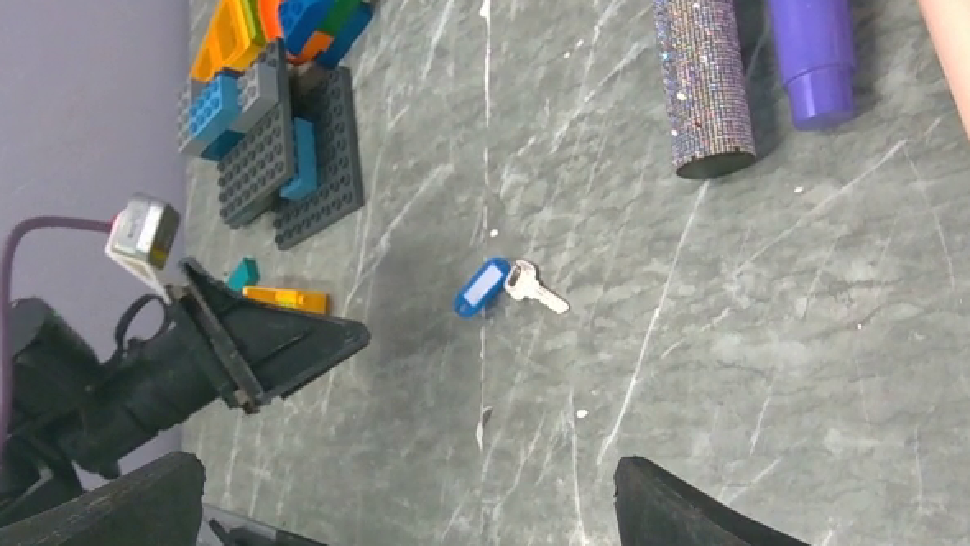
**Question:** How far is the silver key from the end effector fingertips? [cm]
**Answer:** 34

